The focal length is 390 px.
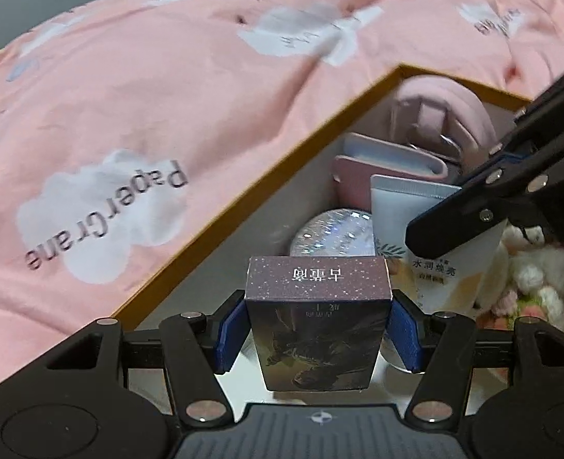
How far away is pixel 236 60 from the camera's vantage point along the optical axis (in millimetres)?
394

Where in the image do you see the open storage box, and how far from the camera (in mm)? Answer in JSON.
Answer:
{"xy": [236, 198], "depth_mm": 207}

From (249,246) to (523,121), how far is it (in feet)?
0.528

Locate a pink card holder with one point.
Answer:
[386,167]

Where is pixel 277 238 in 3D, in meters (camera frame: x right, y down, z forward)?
(-0.003, 0.006, 0.243)

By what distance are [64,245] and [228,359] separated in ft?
0.847

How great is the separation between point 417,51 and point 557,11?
14.19 inches

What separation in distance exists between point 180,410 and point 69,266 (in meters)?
0.284

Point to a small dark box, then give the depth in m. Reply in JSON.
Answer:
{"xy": [319, 322], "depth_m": 0.140}

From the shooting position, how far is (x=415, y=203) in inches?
5.43

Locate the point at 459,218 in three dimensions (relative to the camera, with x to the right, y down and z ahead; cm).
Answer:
(6.0, -0.3, 12.1)

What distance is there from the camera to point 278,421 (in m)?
0.059

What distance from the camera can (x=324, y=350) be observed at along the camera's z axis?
5.94 inches

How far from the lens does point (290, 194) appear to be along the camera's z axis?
23.7 cm

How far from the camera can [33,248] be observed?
288mm

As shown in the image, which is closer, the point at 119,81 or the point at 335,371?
the point at 335,371

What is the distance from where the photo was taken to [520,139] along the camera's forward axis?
0.122 meters

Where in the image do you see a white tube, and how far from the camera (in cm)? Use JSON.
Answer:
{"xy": [400, 216], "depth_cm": 14.4}

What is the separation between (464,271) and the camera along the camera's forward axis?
0.470 feet

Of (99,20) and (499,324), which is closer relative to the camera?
(499,324)

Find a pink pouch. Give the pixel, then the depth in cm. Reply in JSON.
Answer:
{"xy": [427, 110], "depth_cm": 23.1}

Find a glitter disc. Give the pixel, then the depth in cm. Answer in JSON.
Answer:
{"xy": [334, 231], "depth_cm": 24.9}

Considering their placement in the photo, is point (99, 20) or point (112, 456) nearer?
point (112, 456)
